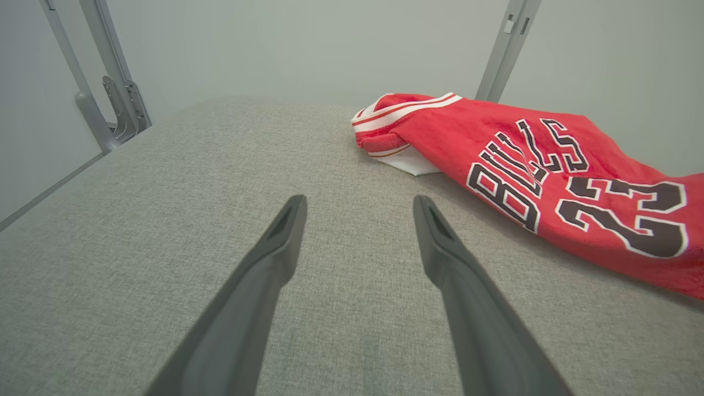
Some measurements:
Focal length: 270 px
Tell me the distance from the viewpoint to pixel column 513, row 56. 64.1 centimeters
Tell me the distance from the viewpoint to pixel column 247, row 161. 28.3 centimeters
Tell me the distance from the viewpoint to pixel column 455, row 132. 25.4 centimeters
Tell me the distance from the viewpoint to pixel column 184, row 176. 26.1 centimeters
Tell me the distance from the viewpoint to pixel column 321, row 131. 34.6 centimeters
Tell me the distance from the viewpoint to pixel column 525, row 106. 70.7 centimeters
